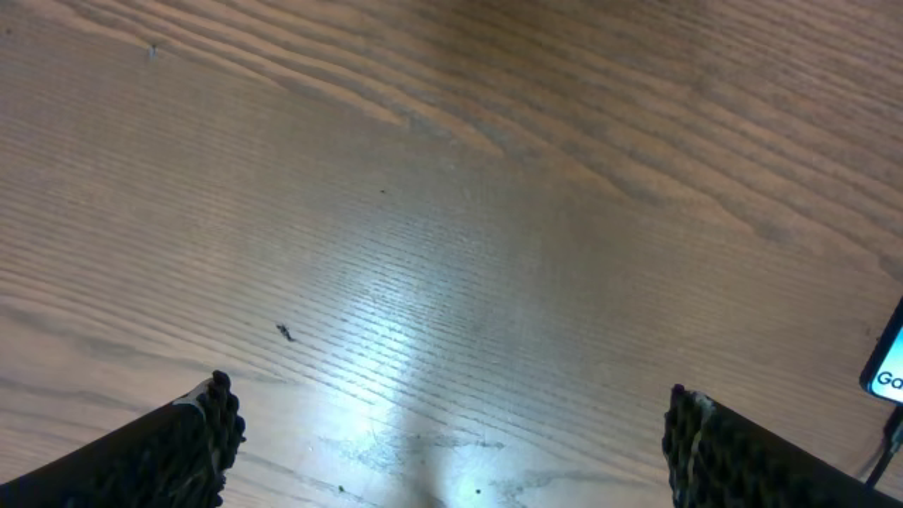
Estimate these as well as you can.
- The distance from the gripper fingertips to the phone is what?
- approx. 33.7 cm
